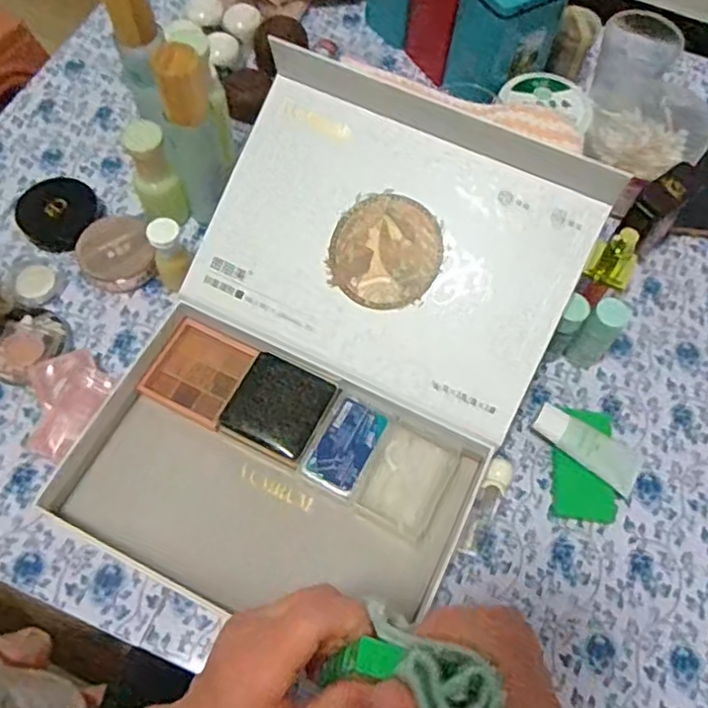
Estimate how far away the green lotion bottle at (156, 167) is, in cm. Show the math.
Edge pixels: (138, 119), (179, 226)
Real size ≈ 9.9 cm
Apparent size = √((179 - 138)² + (226 - 119)²) = 115 px
Focal length ≈ 650 px
Distance from the camera = focal length · real size / apparent size = 650 · 9.9 / 115 = 56.0 cm
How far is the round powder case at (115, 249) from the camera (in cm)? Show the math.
Edge pixels: (74, 253), (154, 253)
Real size ≈ 7.1 cm
Apparent size = 154 - 74 = 80 px
Distance from the camera = focal length · real size / apparent size = 650 · 7.1 / 80 = 57.7 cm
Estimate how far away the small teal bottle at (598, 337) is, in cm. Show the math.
Edge pixels: (621, 300), (575, 366)
Real size ≈ 6.7 cm
Apparent size = √((621 - 575)² + (366 - 300)²) = 80 px
Distance from the camera = focal length · real size / apparent size = 650 · 6.7 / 80 = 54.4 cm
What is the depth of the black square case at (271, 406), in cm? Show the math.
Edge pixels: (235, 390), (314, 430)
Real size ≈ 7.0 cm
Apparent size = √((314 - 235)² + (430 - 390)²) = 89 px
Distance from the camera = focal length · real size / apparent size = 650 · 7.0 / 89 = 51.1 cm
